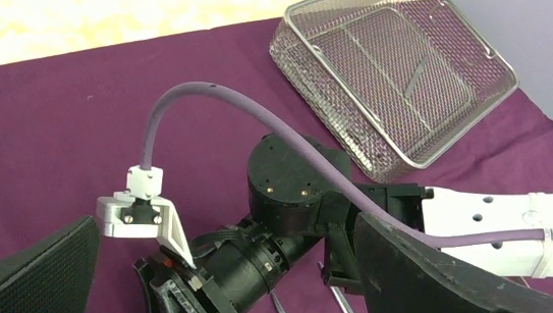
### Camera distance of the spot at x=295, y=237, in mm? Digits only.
329

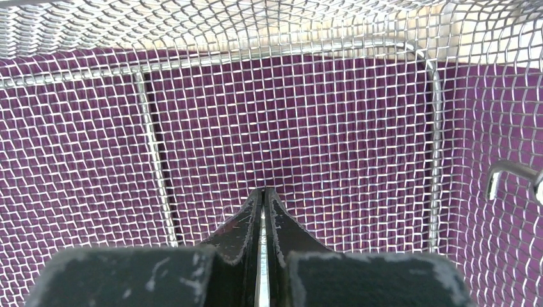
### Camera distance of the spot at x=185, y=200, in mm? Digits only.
155

